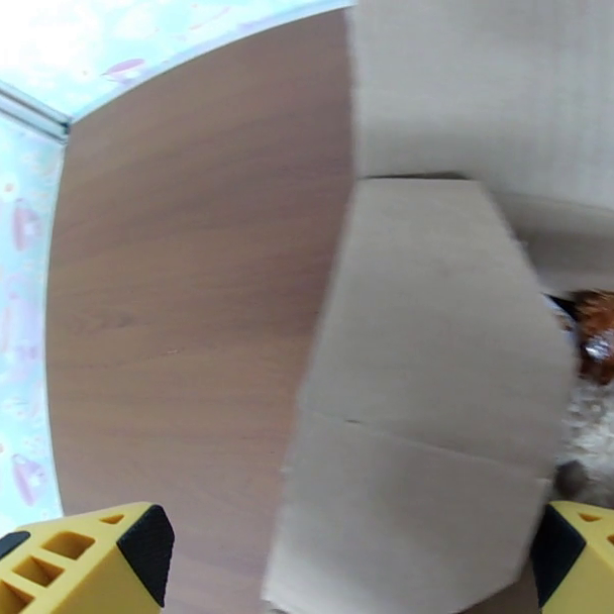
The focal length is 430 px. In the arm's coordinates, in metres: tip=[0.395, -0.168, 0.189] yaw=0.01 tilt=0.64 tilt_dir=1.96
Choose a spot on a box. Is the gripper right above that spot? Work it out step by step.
Box: pixel (609, 128)
Where the gripper would land: (373, 514)
Offset right in the image ≈ 0.068 m
Offset up in the image ≈ 0.100 m
Image right, in the arm's axes = (cos(yaw), sin(yaw)) = (cos(0.01), sin(0.01)) = (1.000, 0.010)
Image up, in the arm's axes = (-sin(yaw), cos(yaw)) = (-0.010, 1.000)
Move = offset right × image right + offset up × image up = 0.068 × (1.000, 0.010) + 0.100 × (-0.010, 1.000) = (0.067, 0.101) m
Target = tip + move = (0.395, -0.168) + (0.067, 0.101) = (0.462, -0.067) m
Length of the move = √(0.067² + 0.101²) = 0.121 m
Lined up (within 0.02 m)? 0.121 ≥ 0.02, so no
